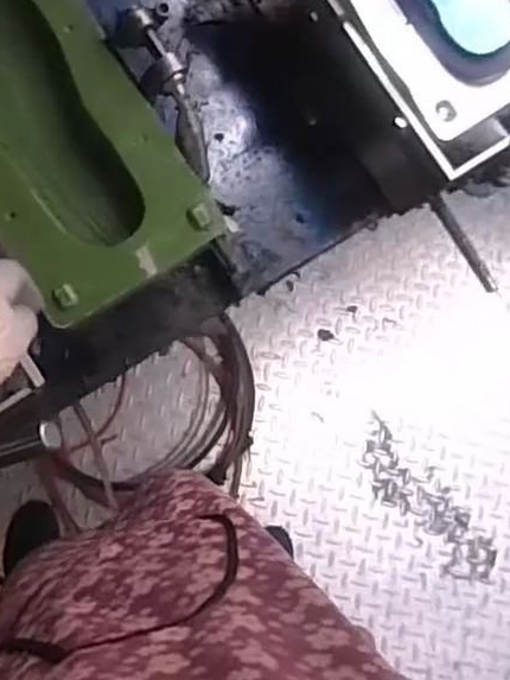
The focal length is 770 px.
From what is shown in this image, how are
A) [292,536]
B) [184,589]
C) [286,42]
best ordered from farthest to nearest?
1. [292,536]
2. [286,42]
3. [184,589]

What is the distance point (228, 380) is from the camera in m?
1.477

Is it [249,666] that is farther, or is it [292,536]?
[292,536]

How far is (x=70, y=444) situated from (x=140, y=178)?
877mm

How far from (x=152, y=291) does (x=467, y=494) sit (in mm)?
1029

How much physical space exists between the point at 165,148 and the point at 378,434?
1.033 metres

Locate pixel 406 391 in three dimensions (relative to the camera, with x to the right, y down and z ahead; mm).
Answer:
(294, 97, 1588)

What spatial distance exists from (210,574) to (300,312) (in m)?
1.070

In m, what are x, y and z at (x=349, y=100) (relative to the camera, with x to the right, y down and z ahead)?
(0.102, -0.272, 0.871)

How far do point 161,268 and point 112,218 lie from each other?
9.1 cm

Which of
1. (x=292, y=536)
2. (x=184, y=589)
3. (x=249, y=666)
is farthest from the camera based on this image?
(x=292, y=536)

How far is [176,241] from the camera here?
635mm

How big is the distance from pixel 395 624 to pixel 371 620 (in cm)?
5.7

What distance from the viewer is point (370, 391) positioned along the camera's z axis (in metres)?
1.562

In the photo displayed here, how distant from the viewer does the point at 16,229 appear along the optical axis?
1.999 feet

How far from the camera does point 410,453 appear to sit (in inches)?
62.00

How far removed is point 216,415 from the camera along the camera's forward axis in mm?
1467

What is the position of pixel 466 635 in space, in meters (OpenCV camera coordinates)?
(0.395, 0.559, 1.558)

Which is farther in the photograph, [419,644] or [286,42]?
[419,644]

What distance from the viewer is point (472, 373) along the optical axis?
5.321 feet

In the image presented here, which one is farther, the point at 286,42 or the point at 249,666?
the point at 286,42

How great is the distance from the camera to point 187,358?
58.56 inches

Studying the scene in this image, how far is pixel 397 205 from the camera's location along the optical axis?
842 millimetres
